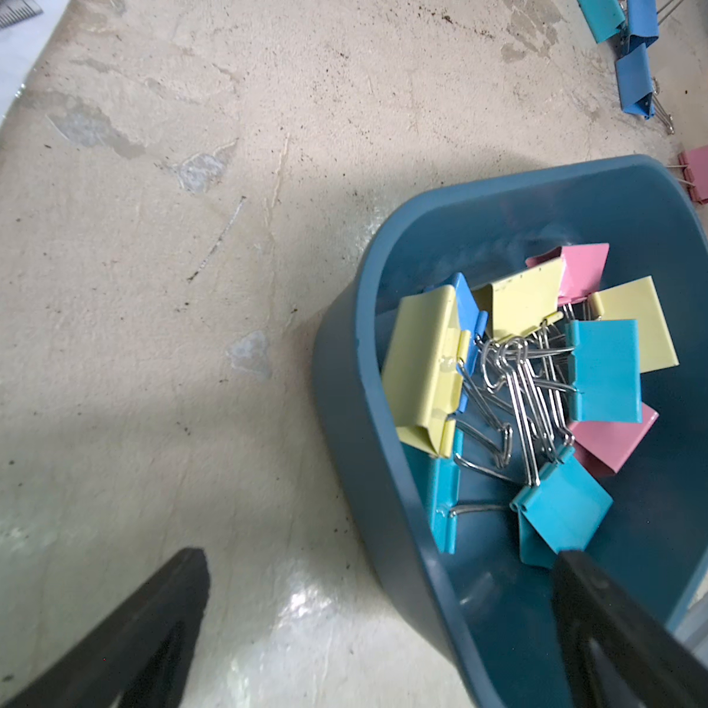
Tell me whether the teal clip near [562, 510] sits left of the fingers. no
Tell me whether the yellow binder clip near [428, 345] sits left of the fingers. no
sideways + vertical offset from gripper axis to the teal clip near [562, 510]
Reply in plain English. Shift 3.1 in right and 2.4 in down.
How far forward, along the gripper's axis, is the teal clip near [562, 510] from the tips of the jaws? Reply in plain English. Around 2.8 in to go.
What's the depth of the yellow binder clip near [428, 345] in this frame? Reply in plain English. About 5.6 in.
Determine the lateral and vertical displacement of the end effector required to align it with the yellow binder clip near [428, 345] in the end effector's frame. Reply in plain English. Shift 0.5 in right and 0.9 in up.
